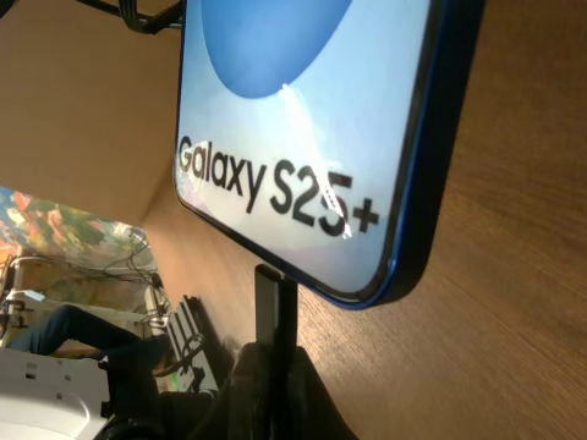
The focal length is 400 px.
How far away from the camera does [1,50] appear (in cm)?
59.3

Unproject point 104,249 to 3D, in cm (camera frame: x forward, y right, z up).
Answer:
(236.9, -114.8, -18.2)

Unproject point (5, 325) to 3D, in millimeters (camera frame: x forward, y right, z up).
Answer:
(1832, -1373, -504)

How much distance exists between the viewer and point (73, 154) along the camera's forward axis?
0.721 meters

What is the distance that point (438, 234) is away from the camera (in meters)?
0.337

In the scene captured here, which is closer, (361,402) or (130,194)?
(361,402)

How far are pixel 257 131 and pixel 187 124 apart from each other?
0.032 meters

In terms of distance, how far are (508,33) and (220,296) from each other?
0.440m

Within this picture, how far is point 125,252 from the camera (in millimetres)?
2428

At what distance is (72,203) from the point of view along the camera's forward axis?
2.534 ft

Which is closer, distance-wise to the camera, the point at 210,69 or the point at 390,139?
the point at 390,139

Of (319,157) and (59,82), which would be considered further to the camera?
(59,82)

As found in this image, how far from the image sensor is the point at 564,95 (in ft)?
0.971

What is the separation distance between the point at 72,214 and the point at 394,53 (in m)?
2.505

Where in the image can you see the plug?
[275,304]

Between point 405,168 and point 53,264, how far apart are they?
2.619 m

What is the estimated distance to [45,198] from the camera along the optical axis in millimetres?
744

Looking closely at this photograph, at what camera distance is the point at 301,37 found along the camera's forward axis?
6.0cm
